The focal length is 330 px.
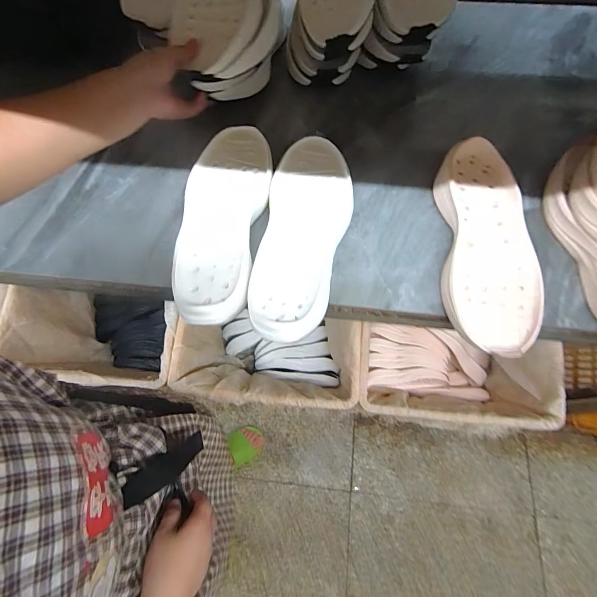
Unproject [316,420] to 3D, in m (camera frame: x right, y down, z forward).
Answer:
(0.069, 0.459, 1.234)

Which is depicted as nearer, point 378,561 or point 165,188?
point 165,188

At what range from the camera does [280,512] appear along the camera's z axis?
114.0cm

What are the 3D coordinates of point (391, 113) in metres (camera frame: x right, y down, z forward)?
(0.151, -0.299, 0.533)

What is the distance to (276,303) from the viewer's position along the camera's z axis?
36.1 cm

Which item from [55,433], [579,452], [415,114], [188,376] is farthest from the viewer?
[579,452]

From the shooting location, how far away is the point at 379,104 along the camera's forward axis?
0.54m

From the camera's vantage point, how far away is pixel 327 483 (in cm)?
116.5

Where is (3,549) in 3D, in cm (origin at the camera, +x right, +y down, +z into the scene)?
(-14.5, 12.3, 16.1)

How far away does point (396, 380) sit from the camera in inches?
38.11

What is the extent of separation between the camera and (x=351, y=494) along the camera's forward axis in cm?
114.8

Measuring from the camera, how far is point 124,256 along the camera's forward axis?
0.43m

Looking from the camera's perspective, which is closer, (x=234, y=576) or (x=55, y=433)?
(x=55, y=433)

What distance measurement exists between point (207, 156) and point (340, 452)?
43.51 inches

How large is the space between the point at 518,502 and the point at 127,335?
1.48 metres

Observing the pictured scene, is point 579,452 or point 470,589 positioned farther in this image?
point 579,452

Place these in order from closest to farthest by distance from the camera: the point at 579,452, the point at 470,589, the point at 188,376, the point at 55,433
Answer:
the point at 55,433 < the point at 188,376 < the point at 470,589 < the point at 579,452

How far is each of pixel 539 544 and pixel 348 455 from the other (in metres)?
0.69

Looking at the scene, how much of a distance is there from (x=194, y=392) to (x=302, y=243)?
21.96 inches

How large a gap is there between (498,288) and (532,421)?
1.911 feet

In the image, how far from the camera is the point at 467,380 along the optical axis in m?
1.07

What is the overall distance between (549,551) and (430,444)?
478mm

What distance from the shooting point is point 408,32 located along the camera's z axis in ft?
1.49
